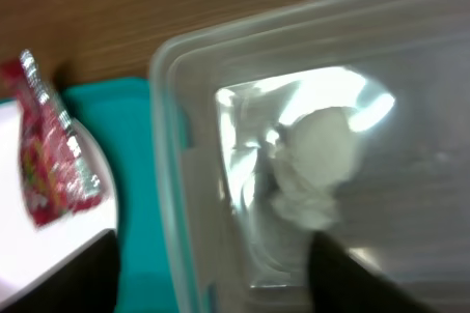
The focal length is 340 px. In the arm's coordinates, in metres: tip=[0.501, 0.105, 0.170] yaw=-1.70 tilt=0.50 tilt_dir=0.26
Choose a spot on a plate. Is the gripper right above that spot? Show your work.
Plate: pixel (0, 254)
Spot straight below the gripper: (258, 177)
Gap right in the image ≈ -0.237 m
Gap up in the image ≈ -0.079 m
Image right, in the arm's axes = (cos(yaw), sin(yaw)) = (cos(-1.70), sin(-1.70)) = (-0.129, -0.992)
Image up, in the arm's axes = (-sin(yaw), cos(yaw)) = (0.992, -0.129)
Move = gap right × image right + gap up × image up = -0.237 × (-0.129, -0.992) + (-0.079) × (0.992, -0.129) = (-0.048, 0.245) m
Goal = tip + move = (0.501, 0.105) + (-0.048, 0.245) = (0.453, 0.350) m
Length of the move = √((-0.048)² + 0.245²) = 0.250 m
Lined up (within 0.02 m)? 0.250 ≥ 0.02, so no
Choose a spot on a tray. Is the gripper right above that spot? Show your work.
Tray: pixel (108, 105)
Spot straight below the gripper: (258, 177)
Gap right in the image ≈ -0.132 m
Gap up in the image ≈ 0.059 m
Image right, in the arm's axes = (cos(yaw), sin(yaw)) = (cos(-1.70), sin(-1.70)) = (-0.129, -0.992)
Image up, in the arm's axes = (-sin(yaw), cos(yaw)) = (0.992, -0.129)
Move = gap right × image right + gap up × image up = -0.132 × (-0.129, -0.992) + 0.059 × (0.992, -0.129) = (0.076, 0.123) m
Goal = tip + move = (0.501, 0.105) + (0.076, 0.123) = (0.577, 0.228) m
Length of the move = √(0.076² + 0.123²) = 0.145 m
Lined up (within 0.02 m)? 0.145 ≥ 0.02, so no
